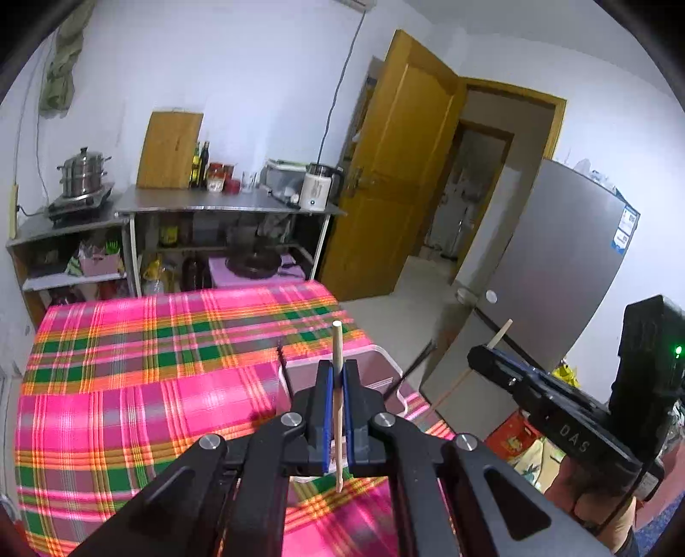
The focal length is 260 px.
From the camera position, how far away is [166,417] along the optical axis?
297mm

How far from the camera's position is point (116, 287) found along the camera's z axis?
3.121ft

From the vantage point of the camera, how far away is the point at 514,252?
93.3cm

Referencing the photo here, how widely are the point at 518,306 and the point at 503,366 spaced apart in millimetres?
1027

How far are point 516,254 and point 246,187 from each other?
1448mm

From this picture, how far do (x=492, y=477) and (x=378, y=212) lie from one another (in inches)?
69.70

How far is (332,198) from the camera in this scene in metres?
1.33

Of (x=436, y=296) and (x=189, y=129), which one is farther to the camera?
(x=436, y=296)

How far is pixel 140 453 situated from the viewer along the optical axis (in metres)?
0.23

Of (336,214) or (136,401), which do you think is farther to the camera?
(336,214)

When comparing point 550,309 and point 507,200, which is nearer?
point 550,309

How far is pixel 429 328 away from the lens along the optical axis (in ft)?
6.76

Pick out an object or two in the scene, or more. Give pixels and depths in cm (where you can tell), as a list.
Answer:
- woven plaid tablecloth [128,385]: 30.5 cm
- pink holder [386,363]: 34.5 cm
- smooth pale wooden chopstick [336,363]

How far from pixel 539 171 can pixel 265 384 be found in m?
1.23

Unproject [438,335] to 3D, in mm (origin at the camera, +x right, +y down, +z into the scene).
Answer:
(805, 290, 2023)

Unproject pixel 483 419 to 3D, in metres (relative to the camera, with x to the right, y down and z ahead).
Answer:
(0.754, 0.630, 1.129)

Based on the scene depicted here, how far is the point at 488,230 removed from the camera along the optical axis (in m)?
2.56

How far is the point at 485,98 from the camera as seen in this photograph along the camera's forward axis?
208.2 cm
